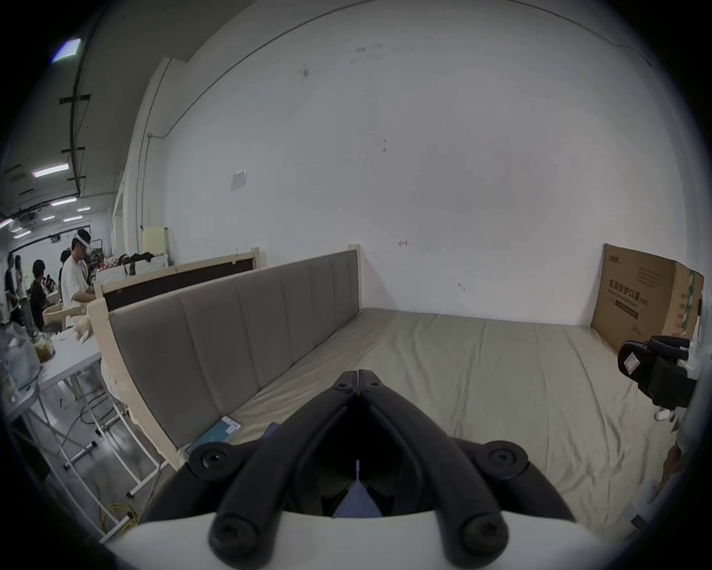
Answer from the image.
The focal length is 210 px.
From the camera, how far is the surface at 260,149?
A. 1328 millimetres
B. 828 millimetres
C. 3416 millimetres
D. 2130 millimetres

A

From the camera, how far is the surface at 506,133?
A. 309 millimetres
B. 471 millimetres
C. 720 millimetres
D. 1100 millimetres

C

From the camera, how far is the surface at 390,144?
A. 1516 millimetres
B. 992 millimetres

B

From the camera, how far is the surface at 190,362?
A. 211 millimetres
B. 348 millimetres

B

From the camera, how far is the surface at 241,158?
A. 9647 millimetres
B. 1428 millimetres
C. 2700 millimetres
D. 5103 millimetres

B

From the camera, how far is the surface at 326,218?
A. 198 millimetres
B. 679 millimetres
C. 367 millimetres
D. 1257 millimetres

D

